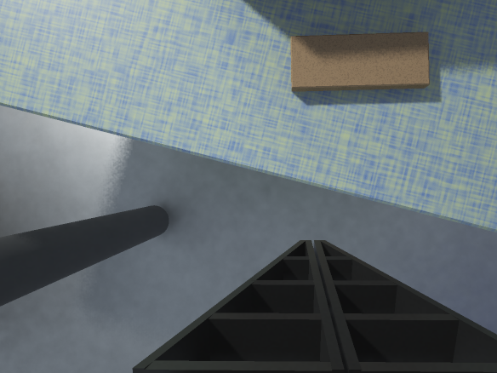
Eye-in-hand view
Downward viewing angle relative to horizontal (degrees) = 84 deg
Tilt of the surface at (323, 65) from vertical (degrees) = 90 deg
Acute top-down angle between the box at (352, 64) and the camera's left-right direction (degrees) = 1 deg
